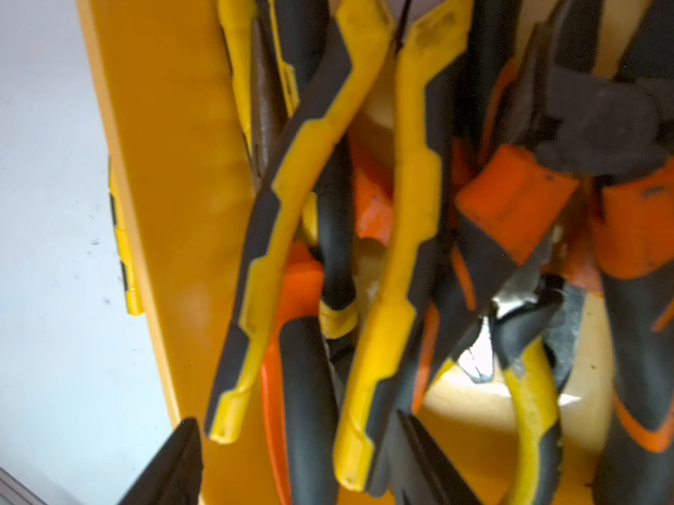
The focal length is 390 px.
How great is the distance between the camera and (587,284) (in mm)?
111

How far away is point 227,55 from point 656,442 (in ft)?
0.548

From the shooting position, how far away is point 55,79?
0.200 m

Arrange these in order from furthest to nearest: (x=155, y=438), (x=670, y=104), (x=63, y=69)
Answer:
(x=155, y=438) > (x=63, y=69) > (x=670, y=104)

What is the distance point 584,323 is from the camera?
0.135m

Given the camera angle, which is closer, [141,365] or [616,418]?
[616,418]

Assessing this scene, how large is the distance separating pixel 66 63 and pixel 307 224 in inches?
7.03

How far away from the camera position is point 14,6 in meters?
0.195

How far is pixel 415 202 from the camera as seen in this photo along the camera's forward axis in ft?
0.318

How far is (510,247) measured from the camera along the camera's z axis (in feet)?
0.300

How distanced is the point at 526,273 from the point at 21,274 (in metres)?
0.339

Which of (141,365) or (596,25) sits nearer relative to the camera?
(596,25)

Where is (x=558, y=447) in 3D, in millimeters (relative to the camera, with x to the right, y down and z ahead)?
(67, 55, 130)

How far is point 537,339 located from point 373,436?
5.3 cm

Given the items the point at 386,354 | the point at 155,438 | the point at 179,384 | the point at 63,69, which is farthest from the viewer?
the point at 155,438

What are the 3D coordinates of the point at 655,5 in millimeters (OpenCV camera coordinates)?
(65, -47, 81)

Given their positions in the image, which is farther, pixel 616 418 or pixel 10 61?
pixel 10 61

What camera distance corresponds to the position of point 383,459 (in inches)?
4.59

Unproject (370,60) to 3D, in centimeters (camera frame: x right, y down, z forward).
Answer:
(0.8, -4.3, 9.0)

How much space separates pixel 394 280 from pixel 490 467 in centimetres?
10.5

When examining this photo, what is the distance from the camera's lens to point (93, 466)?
33.1cm

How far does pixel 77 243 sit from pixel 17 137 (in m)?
0.075

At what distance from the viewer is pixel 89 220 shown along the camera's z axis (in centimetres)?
22.8
